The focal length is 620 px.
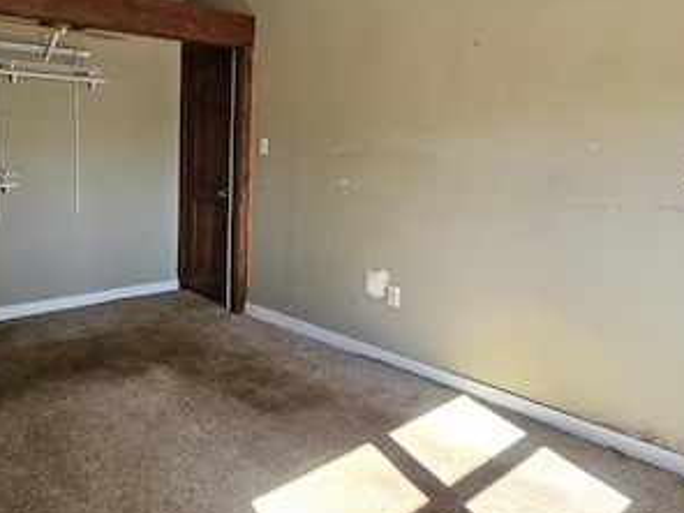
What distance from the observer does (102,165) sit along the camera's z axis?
4.63 m

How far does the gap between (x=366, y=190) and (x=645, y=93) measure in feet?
5.27

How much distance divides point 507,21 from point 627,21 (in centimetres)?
56

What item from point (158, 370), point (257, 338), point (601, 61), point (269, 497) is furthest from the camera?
point (257, 338)

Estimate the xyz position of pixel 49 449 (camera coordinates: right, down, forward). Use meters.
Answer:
(-1.30, 0.84, 2.65)

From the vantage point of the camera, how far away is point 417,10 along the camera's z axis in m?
3.47

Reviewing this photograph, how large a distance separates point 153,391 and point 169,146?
2453 mm

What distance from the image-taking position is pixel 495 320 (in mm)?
3411

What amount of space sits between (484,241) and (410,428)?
41.0 inches

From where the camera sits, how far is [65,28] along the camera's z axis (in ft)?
12.3

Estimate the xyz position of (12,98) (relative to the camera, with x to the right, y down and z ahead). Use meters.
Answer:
(-2.32, -1.11, 4.02)

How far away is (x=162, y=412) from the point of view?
3086 millimetres

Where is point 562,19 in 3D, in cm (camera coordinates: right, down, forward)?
(101, -112, 298)

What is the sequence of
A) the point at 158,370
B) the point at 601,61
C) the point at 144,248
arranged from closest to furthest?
the point at 601,61
the point at 158,370
the point at 144,248

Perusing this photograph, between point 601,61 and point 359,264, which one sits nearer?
point 601,61

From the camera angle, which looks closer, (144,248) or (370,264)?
(370,264)

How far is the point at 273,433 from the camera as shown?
298 cm

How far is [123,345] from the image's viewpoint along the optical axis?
3956 millimetres

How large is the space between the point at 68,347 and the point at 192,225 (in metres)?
1.69

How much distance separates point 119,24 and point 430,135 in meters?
1.92

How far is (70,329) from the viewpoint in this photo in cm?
418

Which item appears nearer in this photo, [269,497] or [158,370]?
[269,497]

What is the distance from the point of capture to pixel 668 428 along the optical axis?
9.64 feet
